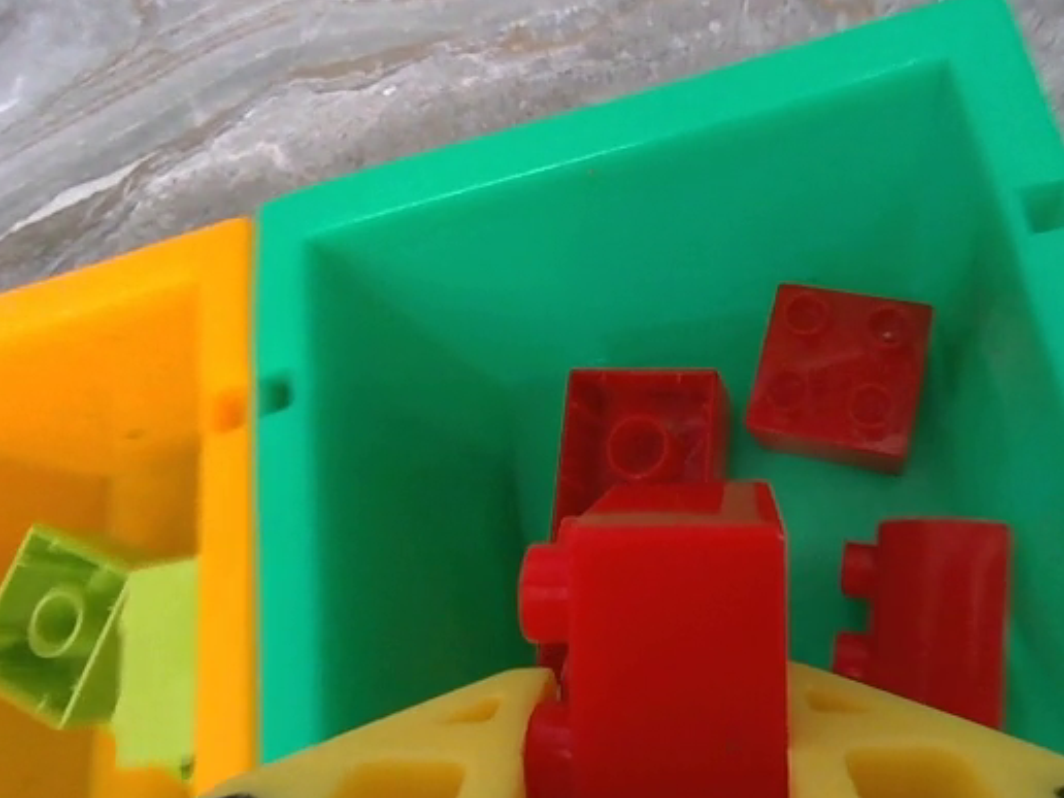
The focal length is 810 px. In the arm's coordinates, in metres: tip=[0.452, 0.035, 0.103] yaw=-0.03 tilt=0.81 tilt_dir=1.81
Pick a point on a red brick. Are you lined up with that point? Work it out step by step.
Red brick: at (667, 689)
Going straight down, the gripper lands at: (655, 705)
Offset right in the image ≈ 0.009 m
Offset up in the image ≈ 0.002 m
Image right, in the arm's axes = (cos(yaw), sin(yaw)) = (cos(-0.03), sin(-0.03)) = (1.000, -0.030)
Image up, in the arm's axes = (-sin(yaw), cos(yaw)) = (0.030, 1.000)
Move = offset right × image right + offset up × image up = 0.009 × (1.000, -0.030) + 0.002 × (0.030, 1.000) = (0.009, 0.002) m
Target = tip + move = (0.452, 0.035) + (0.009, 0.002) = (0.461, 0.037) m
Length of the move = √(0.009² + 0.002²) = 0.009 m
Lined up (within 0.02 m)? 0.009 < 0.02, so yes
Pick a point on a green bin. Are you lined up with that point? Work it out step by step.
Green bin: at (603, 153)
Going straight down, the gripper lands at: (655, 705)
Offset right in the image ≈ -0.006 m
Offset up in the image ≈ 0.076 m
Image right, in the arm's axes = (cos(yaw), sin(yaw)) = (cos(-0.03), sin(-0.03)) = (1.000, -0.030)
Image up, in the arm's axes = (-sin(yaw), cos(yaw)) = (0.030, 1.000)
Move = offset right × image right + offset up × image up = -0.006 × (1.000, -0.030) + 0.076 × (0.030, 1.000) = (-0.004, 0.076) m
Target = tip + move = (0.452, 0.035) + (-0.004, 0.076) = (0.448, 0.111) m
Length of the move = √((-0.004)² + 0.076²) = 0.076 m
Lined up (within 0.02 m)? 0.076 ≥ 0.02, so no
